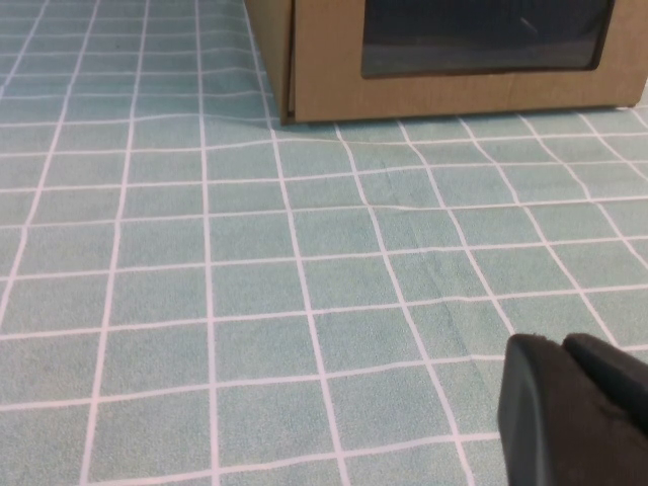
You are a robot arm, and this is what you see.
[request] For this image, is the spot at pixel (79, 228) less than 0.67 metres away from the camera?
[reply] Yes
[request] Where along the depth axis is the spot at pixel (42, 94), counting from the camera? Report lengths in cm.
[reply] 44.8
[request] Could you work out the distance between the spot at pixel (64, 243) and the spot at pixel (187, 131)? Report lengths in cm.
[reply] 13.1
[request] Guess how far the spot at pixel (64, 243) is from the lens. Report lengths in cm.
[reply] 32.5
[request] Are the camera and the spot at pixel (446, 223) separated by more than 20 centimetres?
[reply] Yes
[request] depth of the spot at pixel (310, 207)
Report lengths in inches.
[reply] 14.2
